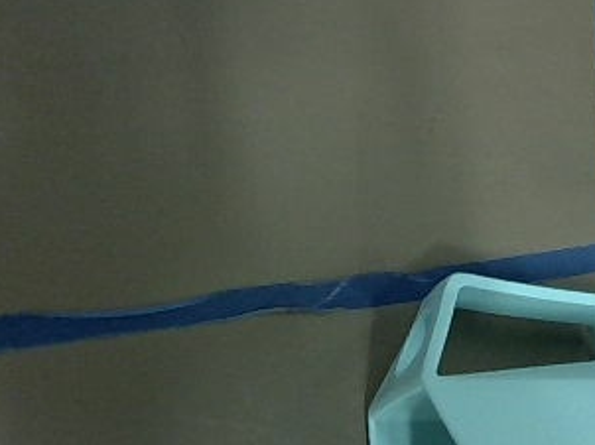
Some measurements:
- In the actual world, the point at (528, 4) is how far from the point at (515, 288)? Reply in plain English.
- Looks like 3.8 in.
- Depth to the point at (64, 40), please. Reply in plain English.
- Around 10.2 in.
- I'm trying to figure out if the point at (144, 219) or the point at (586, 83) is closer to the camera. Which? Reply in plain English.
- The point at (144, 219) is in front.
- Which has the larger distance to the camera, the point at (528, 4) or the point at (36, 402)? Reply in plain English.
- The point at (528, 4), by depth.
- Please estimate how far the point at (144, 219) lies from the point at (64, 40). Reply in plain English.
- About 2.1 in, straight-line.
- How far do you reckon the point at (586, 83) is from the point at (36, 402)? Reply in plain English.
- About 7.9 in apart.
